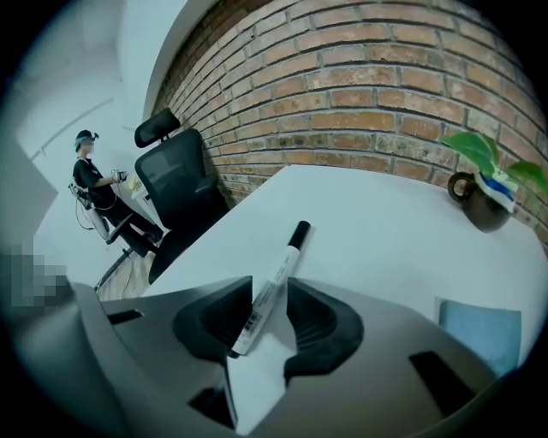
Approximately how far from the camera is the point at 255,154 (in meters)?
0.548

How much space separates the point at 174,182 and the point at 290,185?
2.653ft

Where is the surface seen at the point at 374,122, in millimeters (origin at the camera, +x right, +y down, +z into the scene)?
(262, -235, 234)

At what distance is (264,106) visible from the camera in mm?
377

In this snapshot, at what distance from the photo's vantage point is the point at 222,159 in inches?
28.18

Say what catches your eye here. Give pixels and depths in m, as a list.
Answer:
- marker (278,275): 0.112 m

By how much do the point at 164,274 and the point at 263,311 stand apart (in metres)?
0.158

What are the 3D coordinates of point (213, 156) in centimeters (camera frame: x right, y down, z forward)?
(-36.8, -37.7, 74.6)

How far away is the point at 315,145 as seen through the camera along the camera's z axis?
14.79 inches

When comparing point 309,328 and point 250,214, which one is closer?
point 309,328

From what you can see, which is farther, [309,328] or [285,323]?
[285,323]

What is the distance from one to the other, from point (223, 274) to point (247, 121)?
55.6 cm

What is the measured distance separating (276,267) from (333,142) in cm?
38.8

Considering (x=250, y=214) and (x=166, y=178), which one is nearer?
(x=250, y=214)

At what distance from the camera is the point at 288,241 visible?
150 mm

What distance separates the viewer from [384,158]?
0.272 m

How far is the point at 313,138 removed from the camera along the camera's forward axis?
363mm

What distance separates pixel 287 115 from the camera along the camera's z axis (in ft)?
1.177
